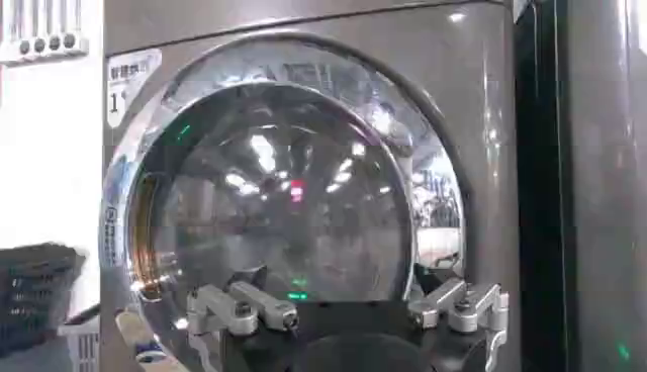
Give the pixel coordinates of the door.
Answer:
[273, 202]

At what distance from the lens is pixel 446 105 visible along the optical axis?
0.46 meters

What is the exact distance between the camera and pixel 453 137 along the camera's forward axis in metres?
0.46

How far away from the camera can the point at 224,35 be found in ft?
1.81

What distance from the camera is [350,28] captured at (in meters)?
0.50

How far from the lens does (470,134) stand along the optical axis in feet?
1.50

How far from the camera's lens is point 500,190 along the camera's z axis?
0.45 metres
